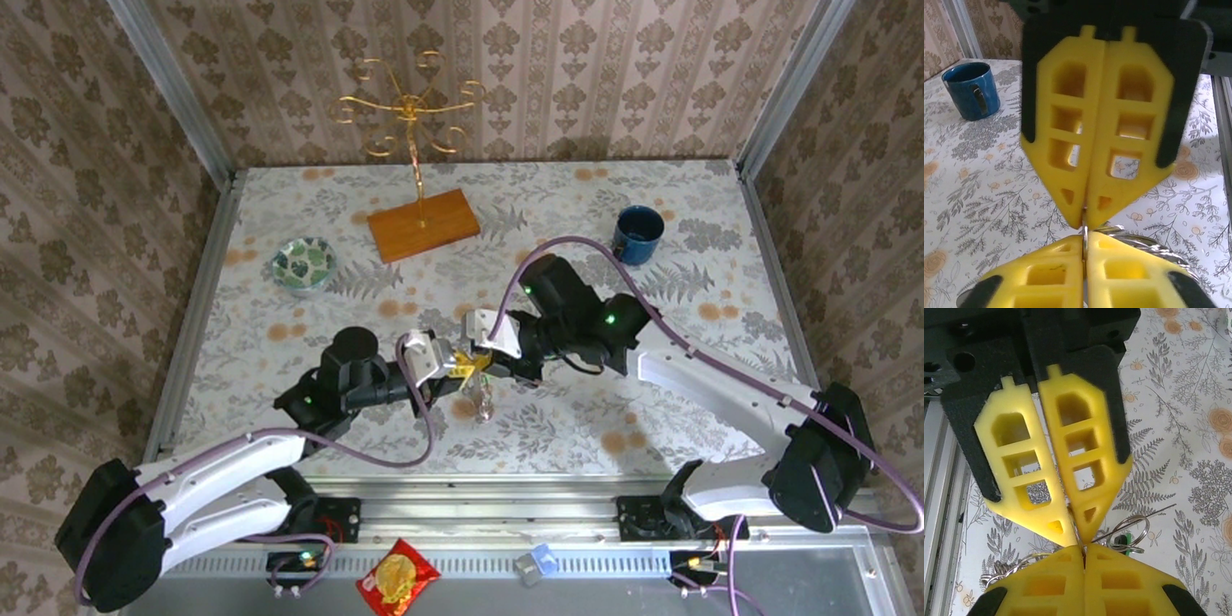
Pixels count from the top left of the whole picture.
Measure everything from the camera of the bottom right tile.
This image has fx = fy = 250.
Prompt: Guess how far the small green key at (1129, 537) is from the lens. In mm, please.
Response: Estimated at 269 millimeters.

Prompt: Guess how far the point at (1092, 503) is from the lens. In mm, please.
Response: Estimated at 90 millimeters.

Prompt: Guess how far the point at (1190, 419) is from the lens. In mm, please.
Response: Estimated at 333 millimeters.

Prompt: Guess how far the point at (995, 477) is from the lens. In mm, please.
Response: Estimated at 82 millimeters.

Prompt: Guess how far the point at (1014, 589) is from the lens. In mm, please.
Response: Estimated at 63 millimeters.

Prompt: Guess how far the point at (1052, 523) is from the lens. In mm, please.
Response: Estimated at 91 millimeters.

